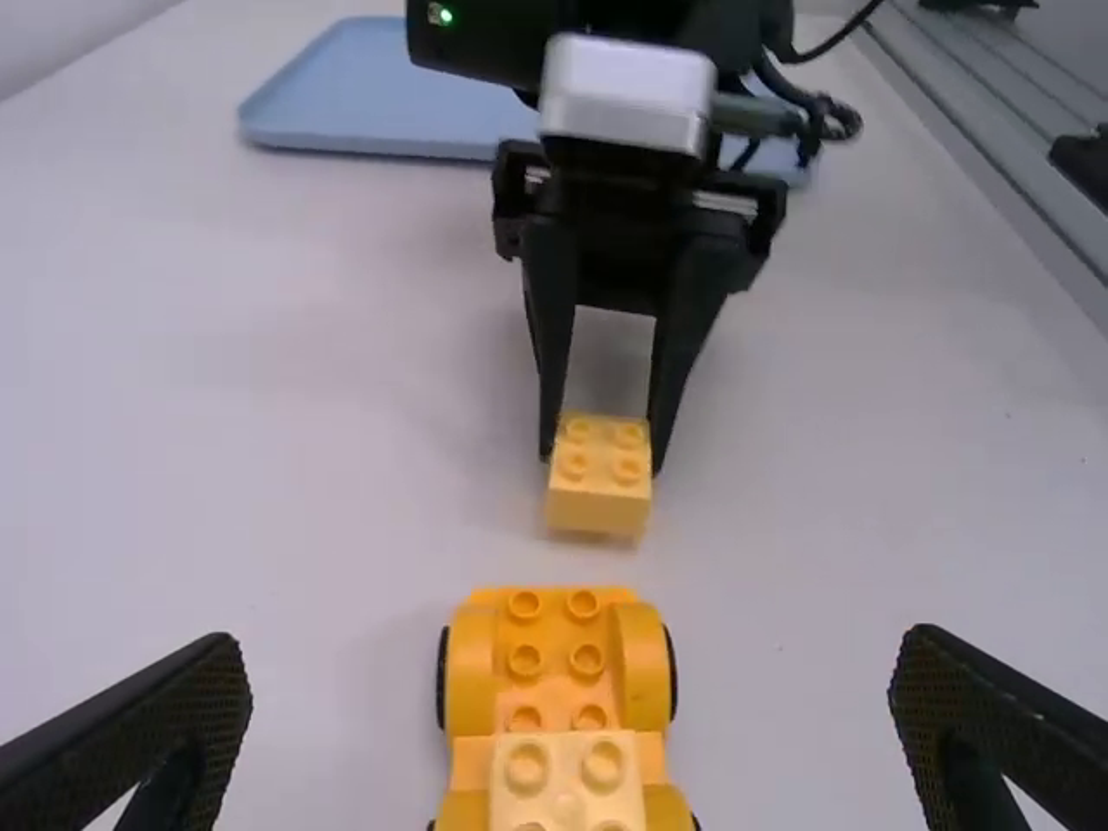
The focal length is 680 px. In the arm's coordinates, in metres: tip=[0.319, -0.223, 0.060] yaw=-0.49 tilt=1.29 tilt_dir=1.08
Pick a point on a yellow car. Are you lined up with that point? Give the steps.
Yellow car: at (556, 684)
Going straight down, the gripper lands at: (572, 810)
Offset right in the image ≈ -0.004 m
Offset up in the image ≈ 0.035 m
Image right, in the arm's axes = (cos(yaw), sin(yaw)) = (cos(-0.49), sin(-0.49)) = (0.882, -0.471)
Image up, in the arm's axes = (-sin(yaw), cos(yaw)) = (0.471, 0.882)
Move = offset right × image right + offset up × image up = -0.004 × (0.882, -0.471) + 0.035 × (0.471, 0.882) = (0.013, 0.033) m
Target = tip + move = (0.319, -0.223) + (0.013, 0.033) = (0.332, -0.190) m
Distance to move = √(0.013² + 0.033²) = 0.035 m
Lined up (within 0.02 m)? 0.035 ≥ 0.02, so no
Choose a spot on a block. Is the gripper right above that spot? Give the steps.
Block: at (598, 489)
Going straight down, the gripper lands at: (572, 810)
Offset right in the image ≈ 0.008 m
Offset up in the image ≈ 0.095 m
Image right, in the arm's axes = (cos(yaw), sin(yaw)) = (cos(-0.49), sin(-0.49)) = (0.882, -0.471)
Image up, in the arm's axes = (-sin(yaw), cos(yaw)) = (0.471, 0.882)
Move = offset right × image right + offset up × image up = 0.008 × (0.882, -0.471) + 0.095 × (0.471, 0.882) = (0.052, 0.080) m
Target = tip + move = (0.319, -0.223) + (0.052, 0.080) = (0.371, -0.143) m
Distance to move = √(0.052² + 0.080²) = 0.095 m
Lined up (within 0.02 m)? 0.095 ≥ 0.02, so no
